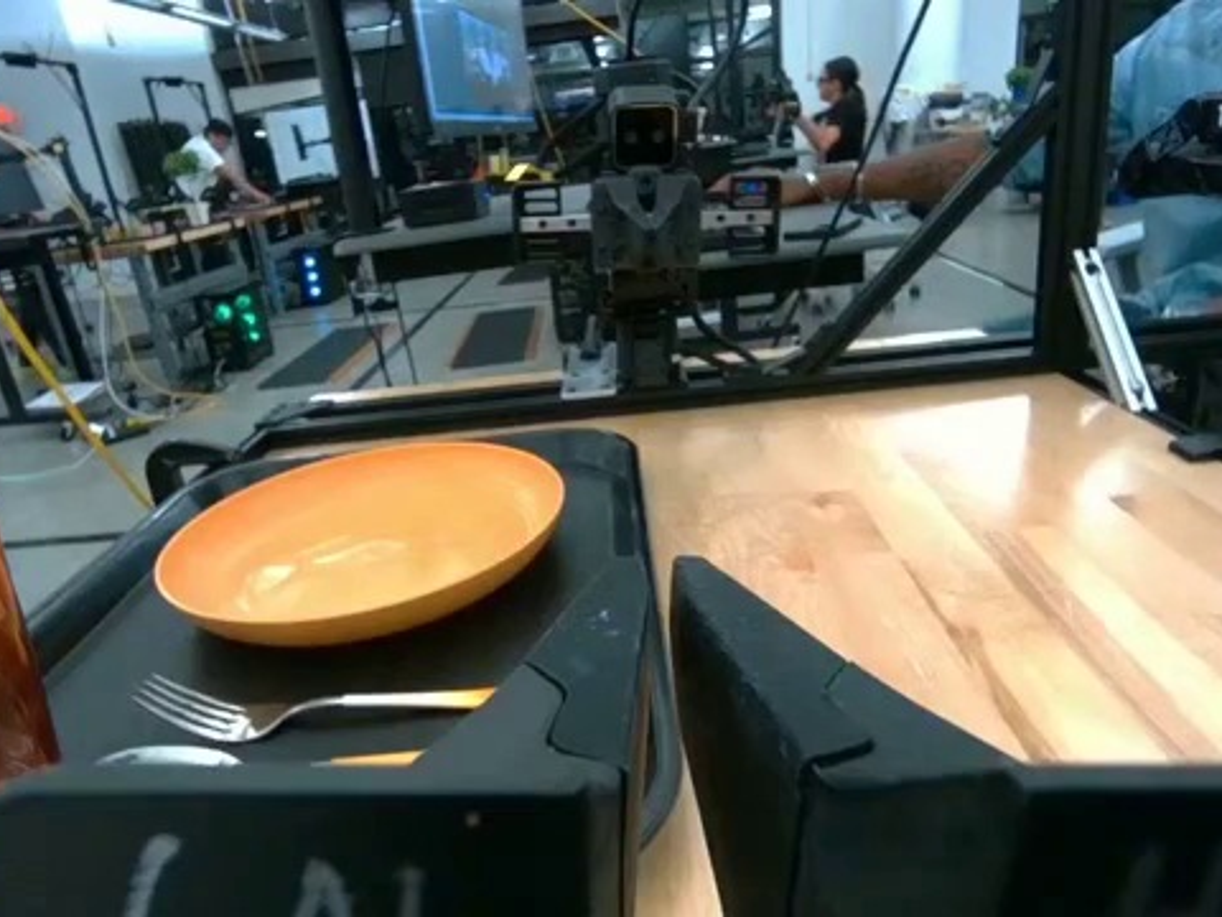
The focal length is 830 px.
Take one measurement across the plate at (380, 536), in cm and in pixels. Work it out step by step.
Actual span ≈ 24.2 cm
Edge pixels: (161, 591), (561, 502)
Span in the image = √((561 - 161)² + (591 - 502)²) = 410 px
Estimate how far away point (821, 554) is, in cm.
49.2
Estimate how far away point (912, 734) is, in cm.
6.1
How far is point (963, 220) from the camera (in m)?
0.71
